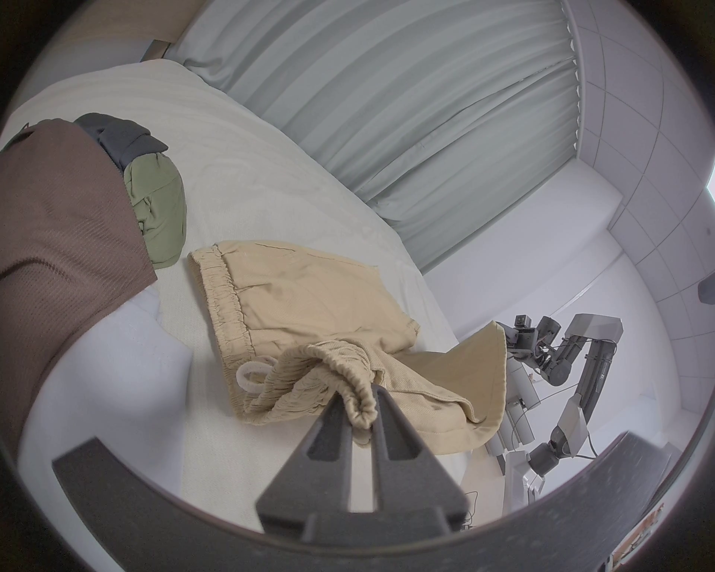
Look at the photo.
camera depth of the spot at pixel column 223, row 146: 12.2 inches
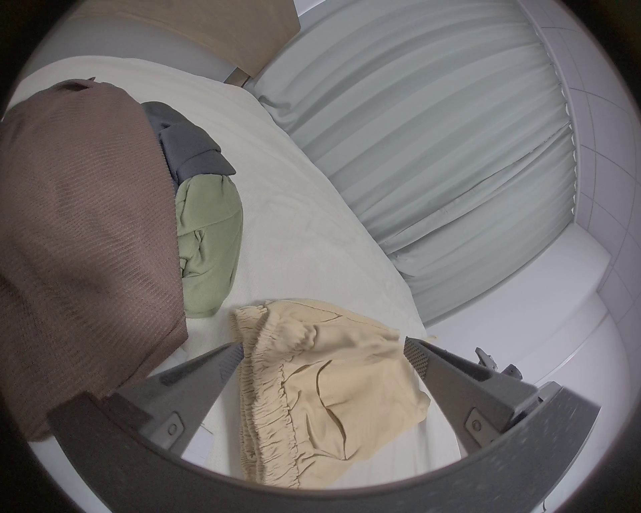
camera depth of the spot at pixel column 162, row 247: 3.3 inches
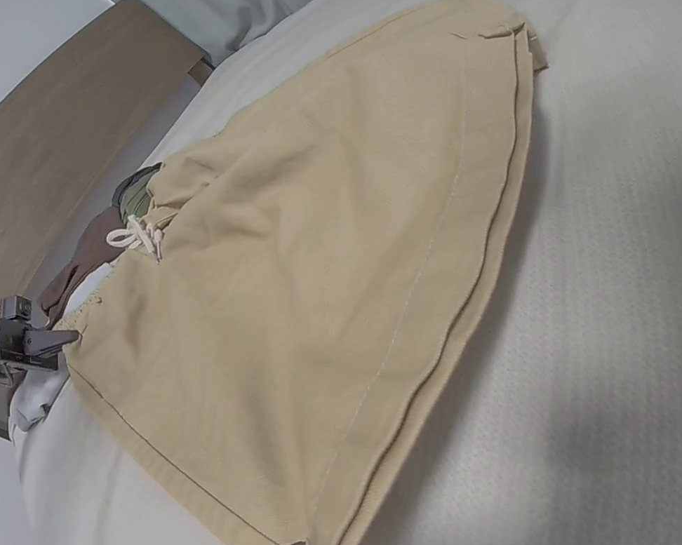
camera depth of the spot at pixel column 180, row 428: 6.4 inches
